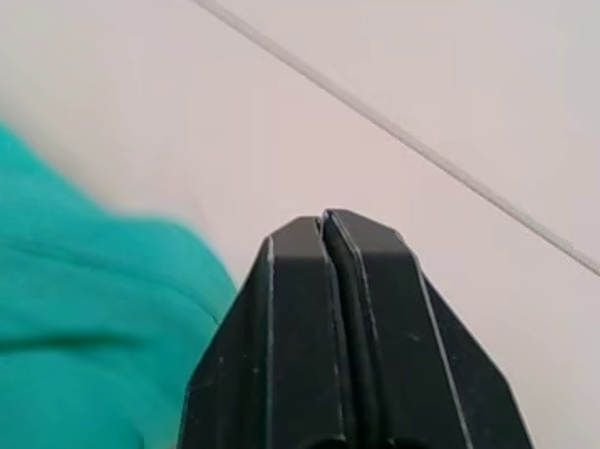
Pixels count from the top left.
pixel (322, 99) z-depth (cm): 21.4
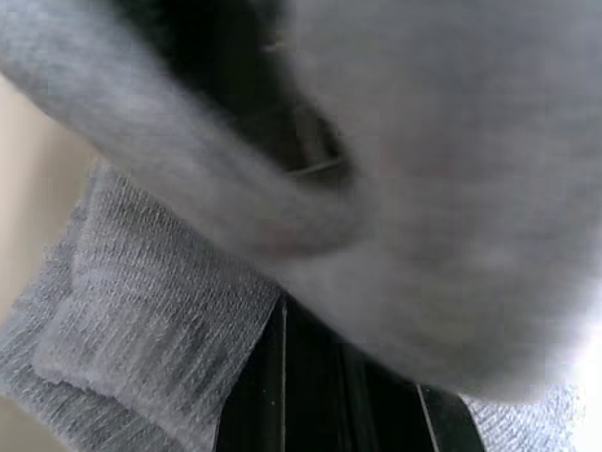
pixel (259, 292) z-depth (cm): 8.7
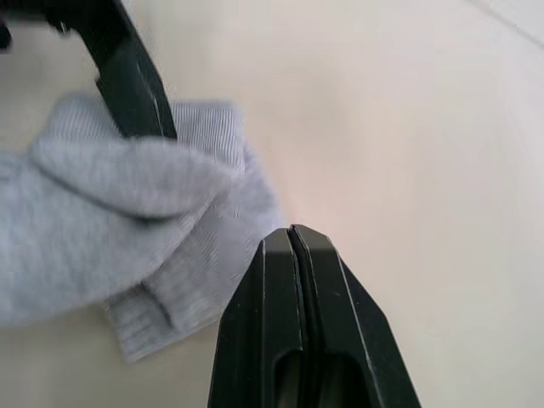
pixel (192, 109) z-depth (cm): 13.7
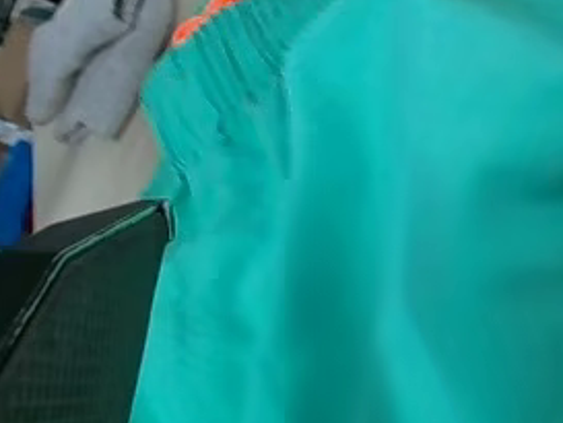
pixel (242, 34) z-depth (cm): 19.9
